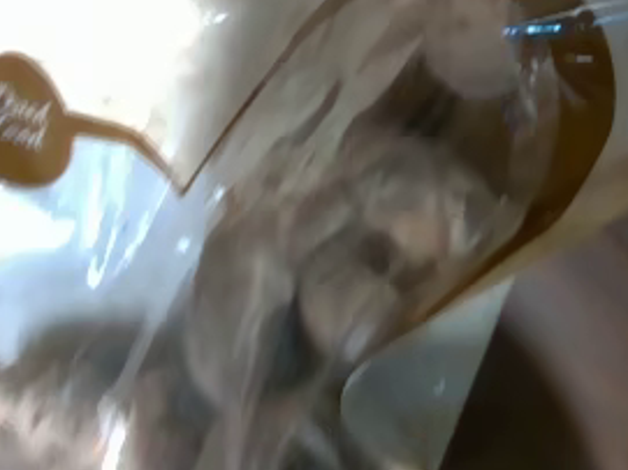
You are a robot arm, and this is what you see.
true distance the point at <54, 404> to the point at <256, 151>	6 centimeters
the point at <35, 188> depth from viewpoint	14 centimeters
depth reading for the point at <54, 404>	14 centimeters
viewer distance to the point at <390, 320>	11 centimeters
